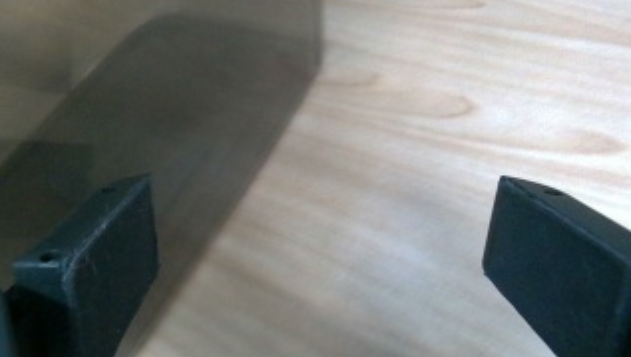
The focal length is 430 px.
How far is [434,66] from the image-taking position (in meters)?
0.195

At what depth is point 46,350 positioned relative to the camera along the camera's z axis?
63mm

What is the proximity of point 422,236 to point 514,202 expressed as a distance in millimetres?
60

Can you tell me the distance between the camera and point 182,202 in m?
0.173

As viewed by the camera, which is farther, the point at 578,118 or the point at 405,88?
the point at 405,88

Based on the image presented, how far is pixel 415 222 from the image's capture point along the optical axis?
0.508 feet

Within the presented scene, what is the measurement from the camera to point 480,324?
134 mm

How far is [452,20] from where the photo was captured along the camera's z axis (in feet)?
0.685

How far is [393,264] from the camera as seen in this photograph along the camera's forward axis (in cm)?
14.7

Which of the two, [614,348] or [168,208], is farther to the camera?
[168,208]

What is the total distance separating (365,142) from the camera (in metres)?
0.177

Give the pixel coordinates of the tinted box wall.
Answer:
(106, 92)

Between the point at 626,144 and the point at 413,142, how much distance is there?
0.235 ft

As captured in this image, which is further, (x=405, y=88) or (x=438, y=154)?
(x=405, y=88)

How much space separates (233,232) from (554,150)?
121 mm

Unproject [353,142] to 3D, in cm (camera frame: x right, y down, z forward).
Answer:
(1.5, -1.5, 17.8)

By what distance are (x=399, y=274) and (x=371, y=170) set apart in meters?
0.042

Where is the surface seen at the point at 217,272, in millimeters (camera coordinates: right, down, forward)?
(-35, 34, 154)
